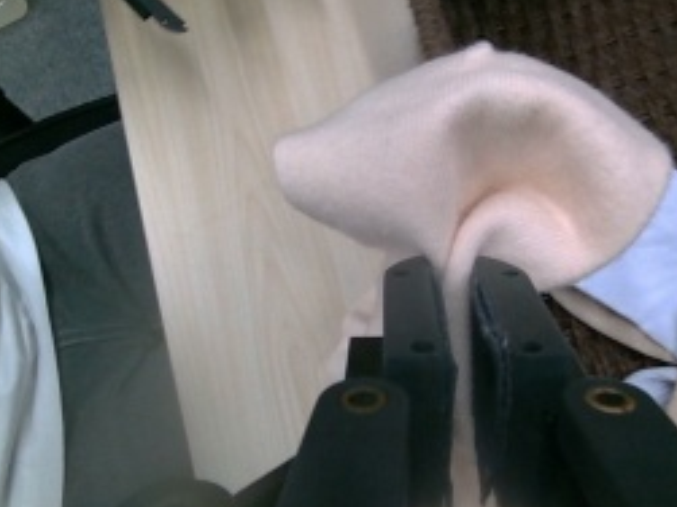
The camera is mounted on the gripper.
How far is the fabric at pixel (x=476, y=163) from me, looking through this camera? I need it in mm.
114 mm

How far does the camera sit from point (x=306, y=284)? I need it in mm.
335 mm

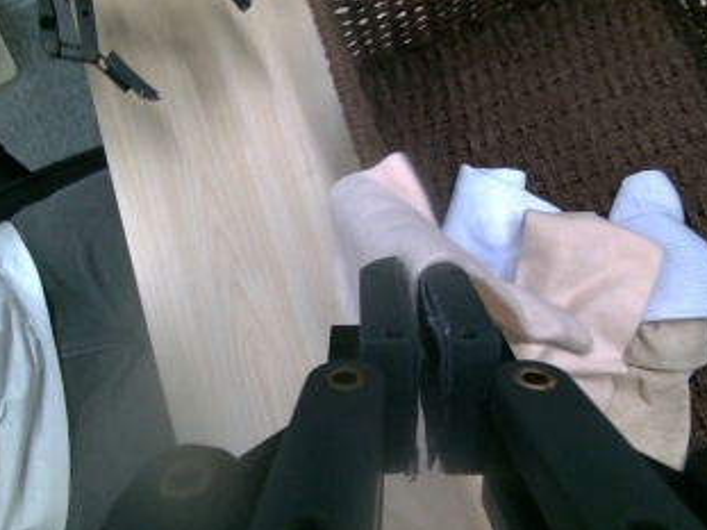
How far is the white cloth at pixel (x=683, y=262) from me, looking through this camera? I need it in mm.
285 mm

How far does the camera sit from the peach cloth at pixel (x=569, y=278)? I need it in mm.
282 mm

